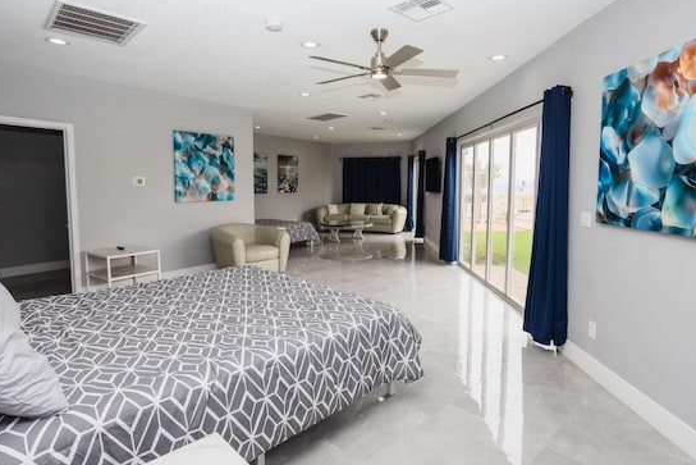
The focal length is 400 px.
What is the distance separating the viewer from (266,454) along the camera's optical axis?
2.10 metres

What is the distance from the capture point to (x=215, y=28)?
3088 millimetres

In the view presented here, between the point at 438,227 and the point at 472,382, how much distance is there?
215 inches

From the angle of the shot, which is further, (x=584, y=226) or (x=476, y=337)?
(x=476, y=337)

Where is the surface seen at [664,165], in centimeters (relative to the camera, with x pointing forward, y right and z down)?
(210, 174, -37)

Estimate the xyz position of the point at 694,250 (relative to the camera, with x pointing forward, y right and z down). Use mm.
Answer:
(1990, 1796, 92)

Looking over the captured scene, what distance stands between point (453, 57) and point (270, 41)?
66.0 inches

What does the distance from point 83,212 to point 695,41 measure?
18.4 ft

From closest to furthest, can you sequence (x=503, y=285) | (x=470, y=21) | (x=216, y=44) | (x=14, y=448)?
1. (x=14, y=448)
2. (x=470, y=21)
3. (x=216, y=44)
4. (x=503, y=285)

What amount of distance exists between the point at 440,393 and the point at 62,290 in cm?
507

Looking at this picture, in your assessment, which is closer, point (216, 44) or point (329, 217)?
point (216, 44)

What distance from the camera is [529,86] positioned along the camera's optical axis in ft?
12.3

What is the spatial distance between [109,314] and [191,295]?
51cm

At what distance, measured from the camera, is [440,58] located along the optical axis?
3691 millimetres

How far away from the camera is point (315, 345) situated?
81.7 inches

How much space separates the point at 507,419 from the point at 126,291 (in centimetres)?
265

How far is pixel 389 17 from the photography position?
2.82 metres

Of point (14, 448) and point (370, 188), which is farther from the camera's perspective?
point (370, 188)

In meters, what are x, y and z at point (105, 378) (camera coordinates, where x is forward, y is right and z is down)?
(1.66, -0.98, 0.59)

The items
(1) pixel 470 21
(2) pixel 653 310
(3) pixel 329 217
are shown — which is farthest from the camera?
(3) pixel 329 217

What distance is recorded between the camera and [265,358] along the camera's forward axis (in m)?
1.90

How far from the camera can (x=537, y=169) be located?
3656mm

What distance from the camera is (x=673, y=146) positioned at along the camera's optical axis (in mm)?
2034
